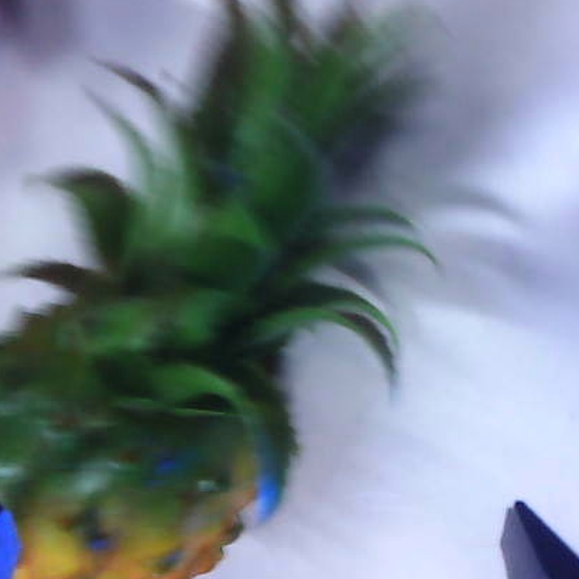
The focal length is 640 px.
Horizontally, the pineapple at 123,421 is offset from the gripper to the left.
The forward offset of the pineapple at 123,421 from the gripper's fingertips along the tool axis is 4.5cm.
